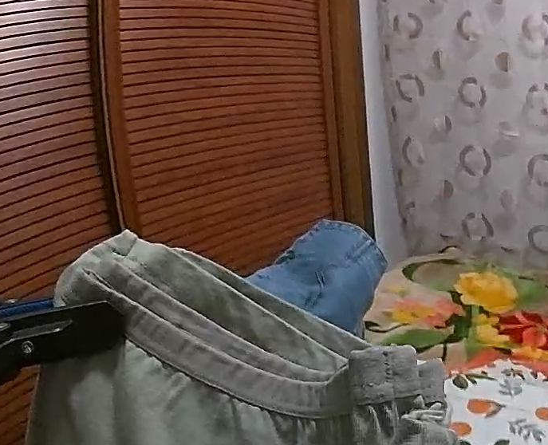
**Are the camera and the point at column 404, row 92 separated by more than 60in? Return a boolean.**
true

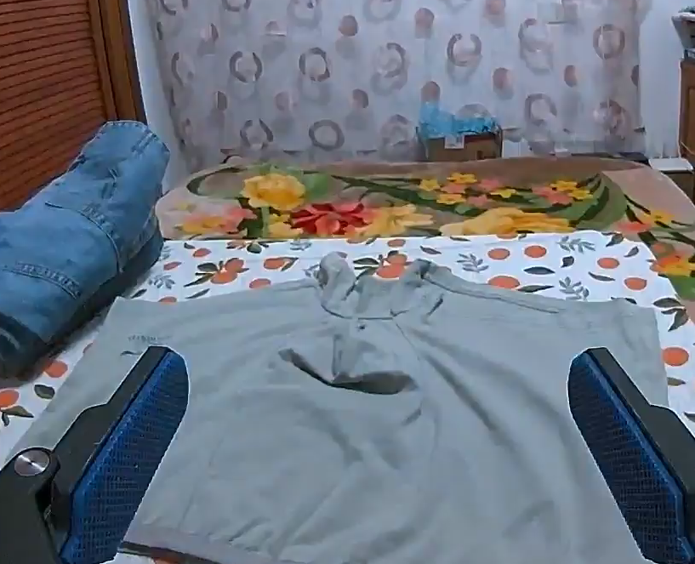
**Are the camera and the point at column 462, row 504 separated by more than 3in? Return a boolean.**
true

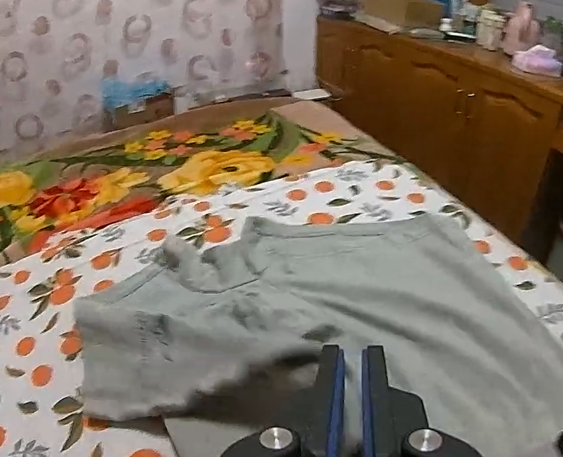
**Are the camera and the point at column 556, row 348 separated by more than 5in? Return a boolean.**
true

